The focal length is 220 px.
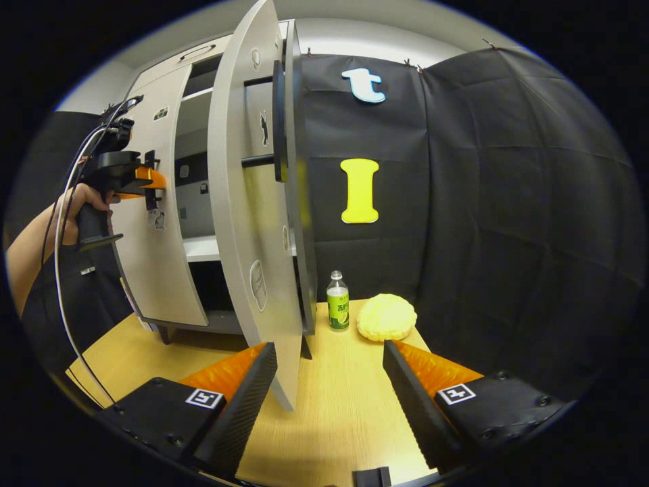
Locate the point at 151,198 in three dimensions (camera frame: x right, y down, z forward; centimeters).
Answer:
(-32.1, -9.7, 29.7)

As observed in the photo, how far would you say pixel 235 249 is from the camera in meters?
0.13

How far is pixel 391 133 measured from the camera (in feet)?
2.28

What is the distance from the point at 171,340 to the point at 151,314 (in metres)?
0.15

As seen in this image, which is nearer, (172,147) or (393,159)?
(172,147)

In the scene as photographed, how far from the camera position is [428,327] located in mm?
863

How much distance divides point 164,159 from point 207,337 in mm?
519

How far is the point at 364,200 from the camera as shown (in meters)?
0.74

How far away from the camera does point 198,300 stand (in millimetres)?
419

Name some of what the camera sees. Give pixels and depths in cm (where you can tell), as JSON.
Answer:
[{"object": "wooden table", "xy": [339, 419]}, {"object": "small green-labelled bottle", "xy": [337, 301], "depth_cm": 51.8}]

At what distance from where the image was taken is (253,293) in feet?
0.49

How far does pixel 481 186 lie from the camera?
0.59 metres

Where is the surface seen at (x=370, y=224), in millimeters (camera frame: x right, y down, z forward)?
(166, -79, 759)

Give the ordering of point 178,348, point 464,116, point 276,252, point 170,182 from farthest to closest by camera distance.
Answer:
point 464,116 → point 178,348 → point 170,182 → point 276,252

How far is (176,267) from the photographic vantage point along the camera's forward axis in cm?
38.4

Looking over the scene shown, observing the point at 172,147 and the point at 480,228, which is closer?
the point at 172,147

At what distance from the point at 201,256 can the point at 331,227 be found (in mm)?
465

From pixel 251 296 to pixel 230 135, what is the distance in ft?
0.41
